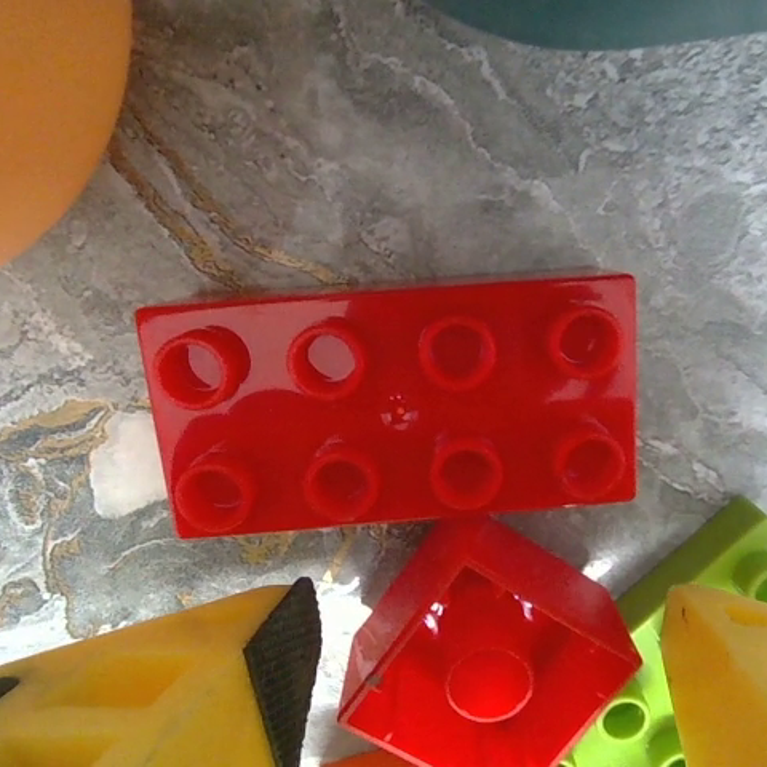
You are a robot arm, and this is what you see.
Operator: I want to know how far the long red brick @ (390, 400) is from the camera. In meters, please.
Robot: 0.080 m.
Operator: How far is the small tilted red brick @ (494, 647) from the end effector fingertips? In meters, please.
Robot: 0.005 m.
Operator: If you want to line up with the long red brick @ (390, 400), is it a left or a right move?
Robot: Left.
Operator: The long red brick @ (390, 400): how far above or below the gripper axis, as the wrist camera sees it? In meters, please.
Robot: Up: 0.035 m.
